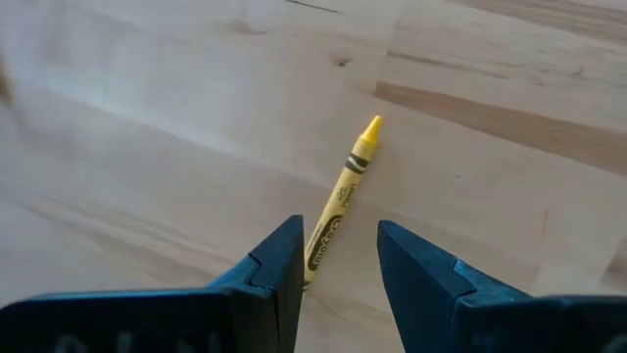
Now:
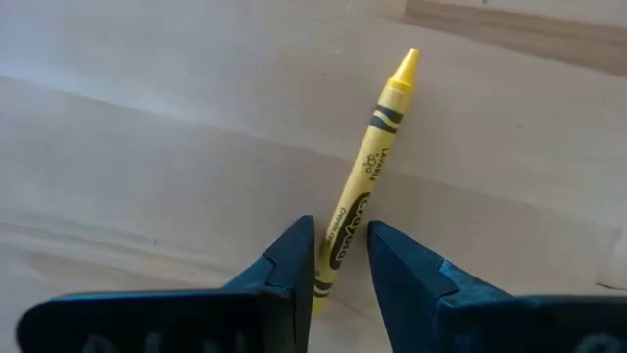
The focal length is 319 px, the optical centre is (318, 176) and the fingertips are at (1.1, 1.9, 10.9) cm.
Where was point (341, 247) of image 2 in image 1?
[317, 254]
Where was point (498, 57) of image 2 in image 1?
[440, 126]
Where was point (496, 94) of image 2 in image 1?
[439, 152]
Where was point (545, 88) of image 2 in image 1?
[476, 151]
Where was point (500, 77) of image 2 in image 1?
[442, 141]
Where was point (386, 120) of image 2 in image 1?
[355, 164]
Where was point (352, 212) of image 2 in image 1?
[326, 228]
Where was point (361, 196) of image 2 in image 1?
[333, 217]
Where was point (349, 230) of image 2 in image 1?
[324, 241]
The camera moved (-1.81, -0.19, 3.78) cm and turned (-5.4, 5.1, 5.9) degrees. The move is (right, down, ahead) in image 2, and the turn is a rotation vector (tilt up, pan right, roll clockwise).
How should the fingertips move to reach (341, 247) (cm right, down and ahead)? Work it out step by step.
In image 1: (317, 254)
Lens distortion: small
With the camera's turn undone = (317, 254) rotated by (5.4, -5.1, -5.9) degrees = (295, 224)
Disparity in x = 295 - 341 = -46 px
Pixels from centre = 295 - 318 = -23 px
Depth = (focal length * move right - pixels from centre * move ahead) / disparity = (319 * (-1.81) - (-23) * 3.78) / (-46) = (-577.39 - (-86.94)) / (-46) = -490.45 / (-46) = 10.7 cm
Right of the camera = (x - centre x) * depth / focal length = (341 - 318) * 10.7 / 319 = 0.8 cm
Down from the camera = (y - centre y) * depth / focal length = (247 - 176) * 10.7 / 319 = 2.4 cm
From the fingertips = (right, down, depth) - fingertips = (0.8, 2.4, 10.7) - (1.1, 1.9, 10.9) = (-0.3, 0.5, -0.2) cm
Would closing now pinch that exact spot? yes
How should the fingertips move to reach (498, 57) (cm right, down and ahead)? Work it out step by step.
In image 1: (440, 126)
Lens distortion: small
With the camera's turn undone = (440, 126) rotated by (5.4, -5.1, -5.9) degrees = (403, 86)
Disparity in x = 403 - 498 = -95 px
Pixels from centre = 403 - 318 = 85 px
Depth = (focal length * move right - pixels from centre * move ahead) / disparity = (319 * (-1.81) - 85 * 3.78) / (-95) = (-577.39 - 321.3) / (-95) = -898.69 / (-95) = 9.5 cm
Right of the camera = (x - centre x) * depth / focal length = (498 - 318) * 9.5 / 319 = 5.4 cm
Down from the camera = (y - centre y) * depth / focal length = (57 - 176) * 9.5 / 319 = -3.5 cm
From the fingertips = (right, down, depth) - fingertips = (5.4, -3.5, 9.5) - (1.1, 1.9, 10.9) = (4.3, -5.4, -1.4) cm
Would closing now pinch that exact spot? no
